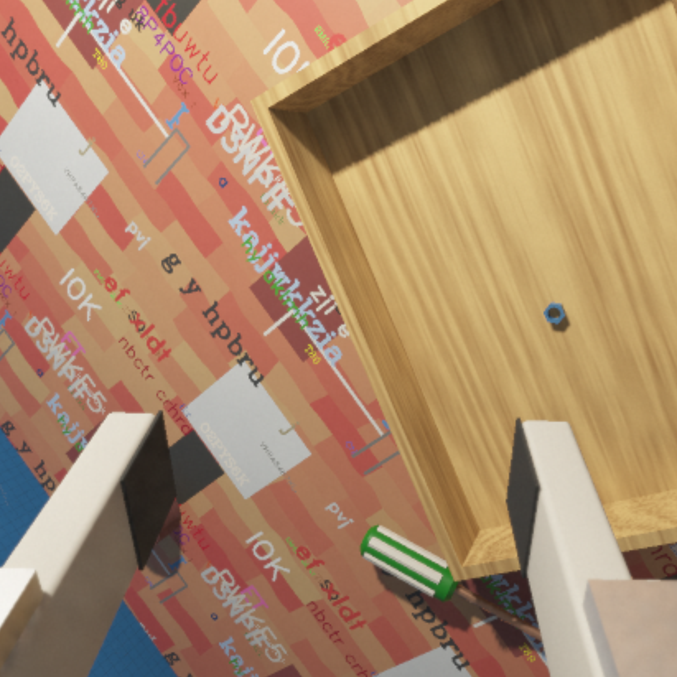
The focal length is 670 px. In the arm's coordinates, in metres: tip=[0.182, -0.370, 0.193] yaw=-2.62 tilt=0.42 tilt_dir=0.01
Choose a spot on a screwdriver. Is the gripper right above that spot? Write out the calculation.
Screwdriver: at (427, 572)
Spot straight below the gripper: (535, 278)
Offset right in the image ≈ -0.047 m
Offset up in the image ≈ -0.177 m
Image right, in the arm's axes = (cos(yaw), sin(yaw)) = (cos(-2.62), sin(-2.62)) = (-0.867, -0.498)
Image up, in the arm's axes = (-sin(yaw), cos(yaw)) = (0.498, -0.867)
Move = offset right × image right + offset up × image up = -0.047 × (-0.867, -0.498) + (-0.177) × (0.498, -0.867) = (-0.047, 0.177) m
Target = tip + move = (0.182, -0.370) + (-0.047, 0.177) = (0.135, -0.193) m
Distance to move = √((-0.047)² + 0.177²) = 0.183 m
Lined up (within 0.02 m)? 0.183 ≥ 0.02, so no
